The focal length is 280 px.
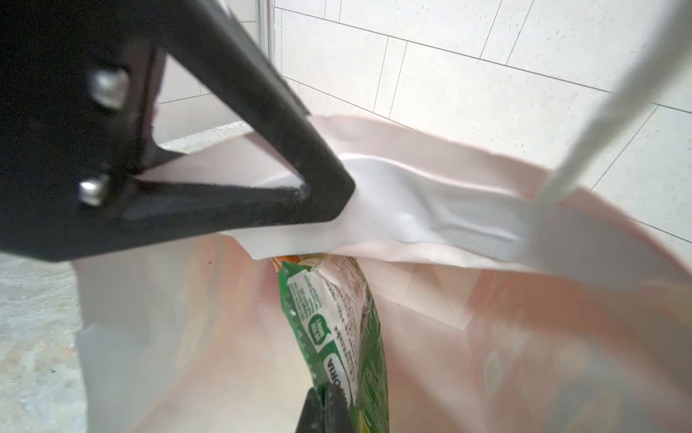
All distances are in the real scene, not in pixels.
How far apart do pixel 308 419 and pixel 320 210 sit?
54mm

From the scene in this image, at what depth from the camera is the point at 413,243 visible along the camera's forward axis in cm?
10.2

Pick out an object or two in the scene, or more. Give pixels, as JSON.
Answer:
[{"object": "green packet", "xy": [329, 318]}]

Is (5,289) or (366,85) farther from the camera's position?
(366,85)

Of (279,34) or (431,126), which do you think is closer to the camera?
(431,126)

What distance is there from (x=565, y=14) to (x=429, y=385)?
439mm

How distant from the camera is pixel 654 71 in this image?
360mm

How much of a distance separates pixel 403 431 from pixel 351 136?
0.251 metres

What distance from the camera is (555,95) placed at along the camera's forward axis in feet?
1.366

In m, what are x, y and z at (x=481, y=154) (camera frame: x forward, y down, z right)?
(0.076, -0.014, 0.034)

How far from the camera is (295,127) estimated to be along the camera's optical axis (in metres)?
0.069

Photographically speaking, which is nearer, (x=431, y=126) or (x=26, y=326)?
(x=26, y=326)

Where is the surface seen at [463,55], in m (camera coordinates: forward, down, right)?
(0.460, -0.226, 0.176)

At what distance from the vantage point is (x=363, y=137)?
0.263ft

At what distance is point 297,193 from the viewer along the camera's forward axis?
0.269 feet

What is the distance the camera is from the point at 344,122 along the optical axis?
79 millimetres

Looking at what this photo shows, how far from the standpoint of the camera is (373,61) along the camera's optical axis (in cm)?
56.0

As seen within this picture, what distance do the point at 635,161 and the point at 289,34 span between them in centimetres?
64.2
